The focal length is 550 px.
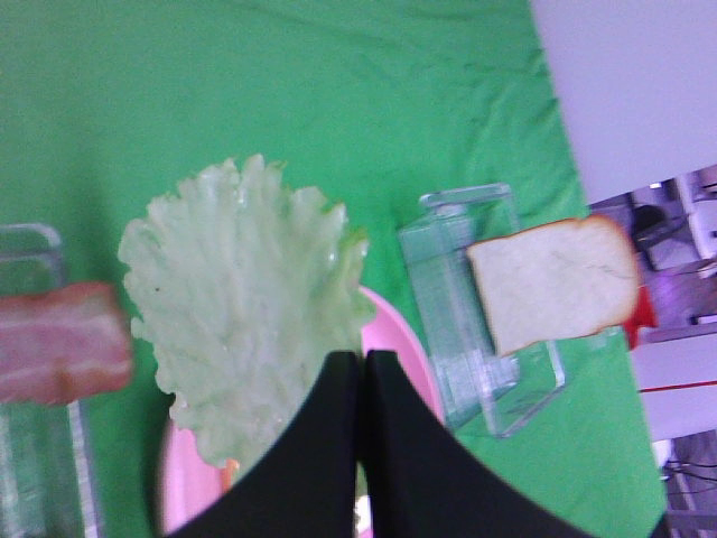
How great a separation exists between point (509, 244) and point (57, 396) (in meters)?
0.390

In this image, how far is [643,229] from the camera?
9.436 ft

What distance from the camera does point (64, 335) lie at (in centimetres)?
21.9

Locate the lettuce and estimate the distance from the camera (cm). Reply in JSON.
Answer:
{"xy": [241, 335], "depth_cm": 15.4}

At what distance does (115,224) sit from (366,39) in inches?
12.27

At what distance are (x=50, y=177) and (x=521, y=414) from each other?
1.254ft

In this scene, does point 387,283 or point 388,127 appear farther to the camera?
point 388,127

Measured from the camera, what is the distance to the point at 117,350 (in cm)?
20.6

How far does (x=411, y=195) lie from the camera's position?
501 millimetres

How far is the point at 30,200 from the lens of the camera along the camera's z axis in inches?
10.69

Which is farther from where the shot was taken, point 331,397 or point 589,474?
point 589,474

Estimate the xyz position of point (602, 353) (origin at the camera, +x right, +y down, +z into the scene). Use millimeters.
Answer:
(311, 138, 705)

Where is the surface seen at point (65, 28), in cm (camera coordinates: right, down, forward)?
(-16.0, -11.9, 30.7)

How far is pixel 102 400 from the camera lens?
270 mm

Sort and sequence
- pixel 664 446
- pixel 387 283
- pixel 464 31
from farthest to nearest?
pixel 664 446 > pixel 464 31 > pixel 387 283

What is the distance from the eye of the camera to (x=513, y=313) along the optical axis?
512 millimetres

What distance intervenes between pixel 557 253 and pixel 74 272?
38.0cm

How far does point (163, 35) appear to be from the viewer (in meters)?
0.352
